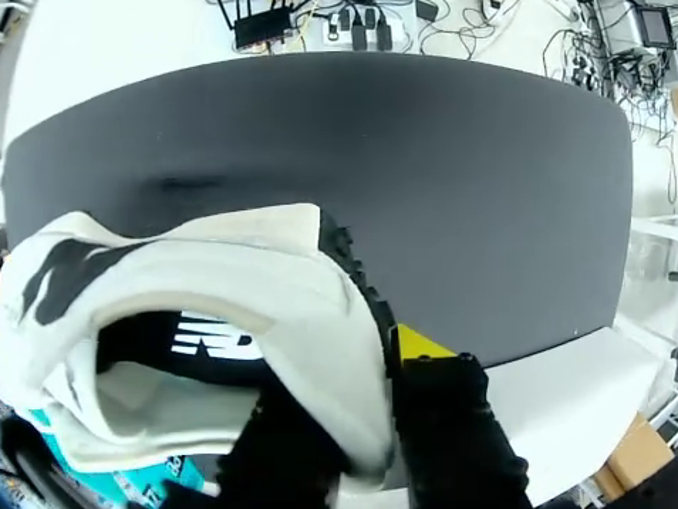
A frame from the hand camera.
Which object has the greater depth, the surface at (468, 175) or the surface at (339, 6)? The surface at (339, 6) lies farther out.
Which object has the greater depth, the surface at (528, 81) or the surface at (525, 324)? The surface at (525, 324) lies farther out.
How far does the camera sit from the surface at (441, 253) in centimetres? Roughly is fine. It's 32 cm away.
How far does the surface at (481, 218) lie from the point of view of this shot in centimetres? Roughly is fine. Maybe 31 cm.
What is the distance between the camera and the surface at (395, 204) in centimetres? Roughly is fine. The depth is 31 cm.
